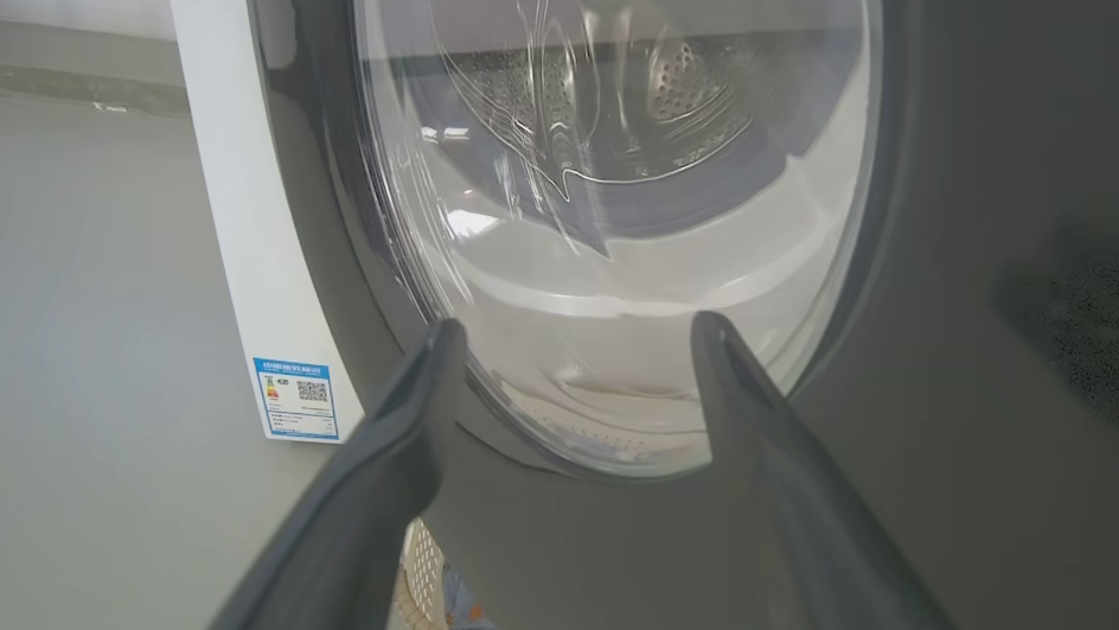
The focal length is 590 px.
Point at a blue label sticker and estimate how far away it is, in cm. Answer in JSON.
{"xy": [295, 396], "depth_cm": 53.7}
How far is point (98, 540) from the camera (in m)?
0.479
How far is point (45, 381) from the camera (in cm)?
59.8
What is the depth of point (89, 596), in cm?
44.4
